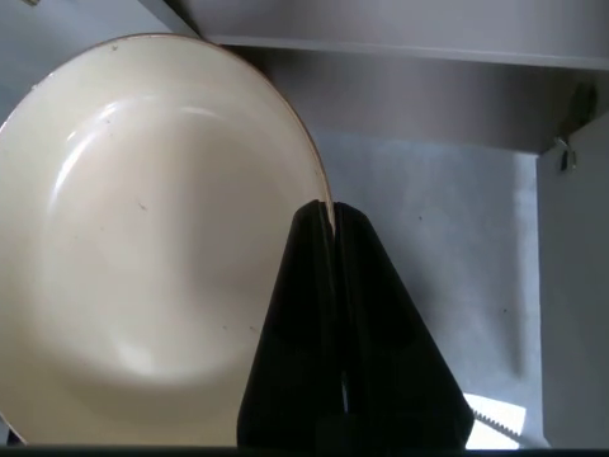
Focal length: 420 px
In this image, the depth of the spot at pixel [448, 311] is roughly 73 cm.
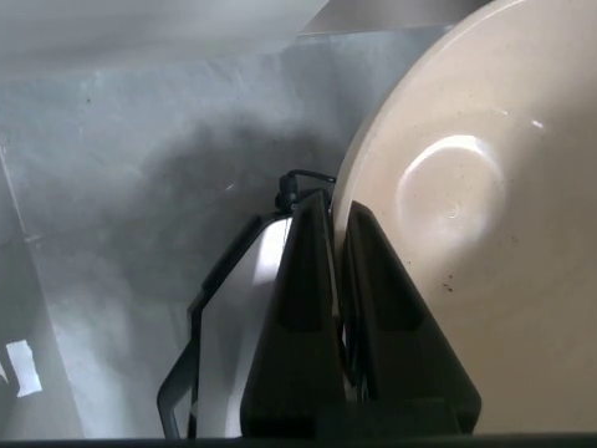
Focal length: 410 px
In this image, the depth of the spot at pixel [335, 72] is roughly 71 cm.
